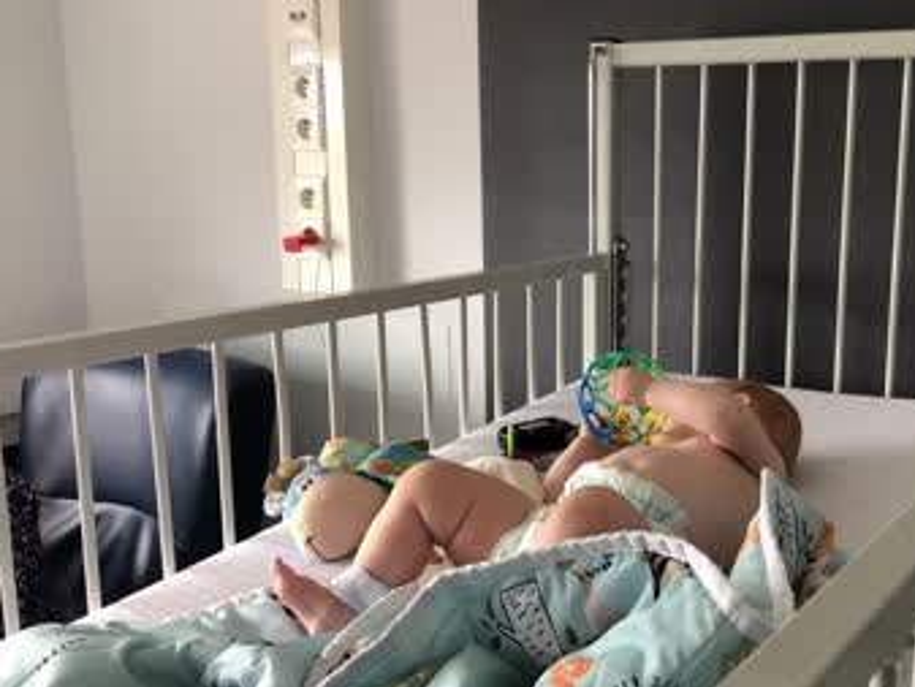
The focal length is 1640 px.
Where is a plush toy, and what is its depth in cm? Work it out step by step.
Location: (338, 492)
Edges: (289, 522), (424, 441)
Apparent span = sqrt((424 - 289)^2 + (522 - 441)^2) = 157 px
True span ≈ 16.2 cm
Distance from the camera = focal length * true span / apparent span = 1640 * 16.2 / 157 = 169.2 cm
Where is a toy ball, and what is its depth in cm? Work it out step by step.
Location: (614, 411)
Edges: (609, 351), (625, 443)
Apparent span = sqrt((625 - 609)^2 + (443 - 351)^2) = 93 px
True span ≈ 10.9 cm
Distance from the camera = focal length * true span / apparent span = 1640 * 10.9 / 93 = 192.2 cm
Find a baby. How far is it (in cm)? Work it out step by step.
Location: (576, 495)
Edges: (278, 587), (799, 424)
Apparent span = sqrt((799 - 278)^2 + (587 - 424)^2) = 546 px
True span ≈ 54.1 cm
Distance from the camera = focal length * true span / apparent span = 1640 * 54.1 / 546 = 162.5 cm
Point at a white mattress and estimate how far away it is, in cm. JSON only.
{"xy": [832, 471], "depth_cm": 186.4}
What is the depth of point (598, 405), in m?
1.921
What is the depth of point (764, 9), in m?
2.238
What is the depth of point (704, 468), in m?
1.671
